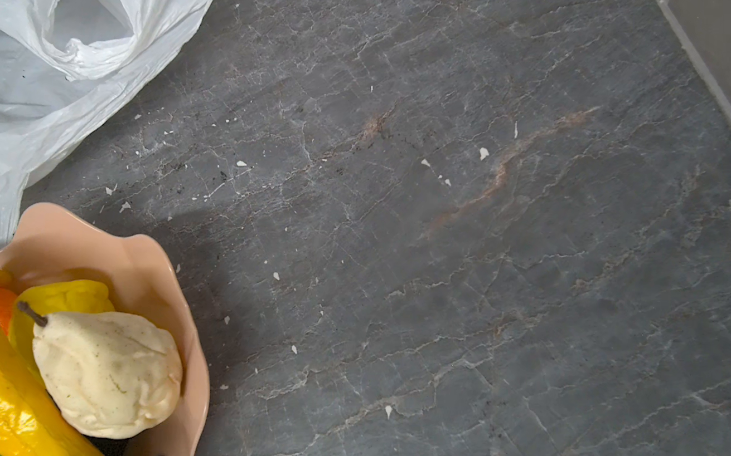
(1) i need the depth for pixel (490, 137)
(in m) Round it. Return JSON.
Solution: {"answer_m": 0.33}
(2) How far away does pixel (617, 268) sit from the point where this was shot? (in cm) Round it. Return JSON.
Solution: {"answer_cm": 29}
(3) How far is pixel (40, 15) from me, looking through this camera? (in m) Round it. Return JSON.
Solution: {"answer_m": 0.27}
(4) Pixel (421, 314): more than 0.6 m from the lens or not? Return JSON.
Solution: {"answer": false}
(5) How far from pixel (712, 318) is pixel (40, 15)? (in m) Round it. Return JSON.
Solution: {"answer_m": 0.53}
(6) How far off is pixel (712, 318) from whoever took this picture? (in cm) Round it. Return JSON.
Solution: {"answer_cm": 28}
